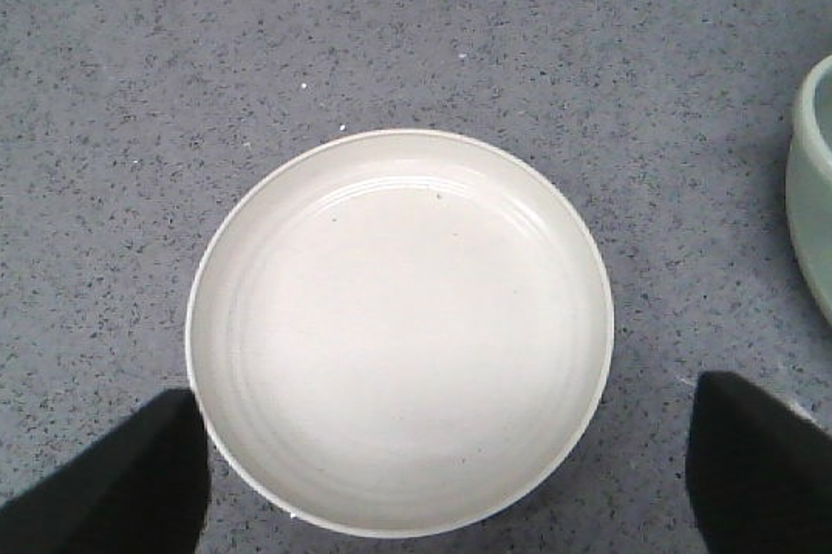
Is the robot hand farther left than the white plate at (399, 318)? No
Is 10 cm forward too far, in the sense that the gripper's fingertips would go past the white plate at (399, 318)? No
